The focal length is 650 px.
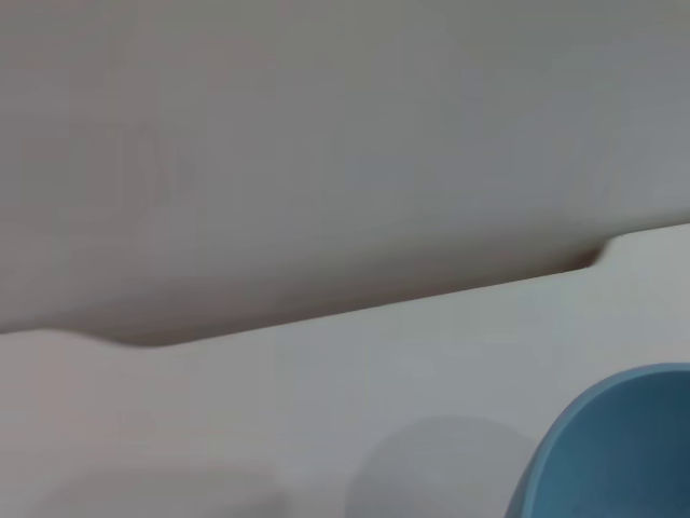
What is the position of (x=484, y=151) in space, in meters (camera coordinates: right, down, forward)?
(0.085, -0.064, 0.382)

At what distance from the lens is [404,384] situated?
353 millimetres

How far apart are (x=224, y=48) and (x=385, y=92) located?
8.4 cm

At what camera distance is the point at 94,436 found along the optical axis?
0.968 feet

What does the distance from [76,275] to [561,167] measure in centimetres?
29.7

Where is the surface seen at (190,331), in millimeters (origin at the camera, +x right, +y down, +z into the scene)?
(-91, 43, 405)

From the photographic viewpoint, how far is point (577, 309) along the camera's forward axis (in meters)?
0.429

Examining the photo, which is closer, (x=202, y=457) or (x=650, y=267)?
(x=202, y=457)

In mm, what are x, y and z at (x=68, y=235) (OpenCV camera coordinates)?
(-130, -13, 319)

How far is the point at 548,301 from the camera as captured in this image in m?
0.427

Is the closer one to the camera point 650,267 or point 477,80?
point 477,80

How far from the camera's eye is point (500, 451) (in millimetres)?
337

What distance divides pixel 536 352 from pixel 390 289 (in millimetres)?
108

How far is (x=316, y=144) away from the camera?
33.0 centimetres

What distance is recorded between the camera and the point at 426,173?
377 mm

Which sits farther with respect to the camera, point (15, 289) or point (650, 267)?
point (650, 267)

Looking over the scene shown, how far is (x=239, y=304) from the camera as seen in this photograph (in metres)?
0.405

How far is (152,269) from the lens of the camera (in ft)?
1.167

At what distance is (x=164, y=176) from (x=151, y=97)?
0.045 m

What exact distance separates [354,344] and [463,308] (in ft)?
0.265

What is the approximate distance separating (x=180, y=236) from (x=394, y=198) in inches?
4.88
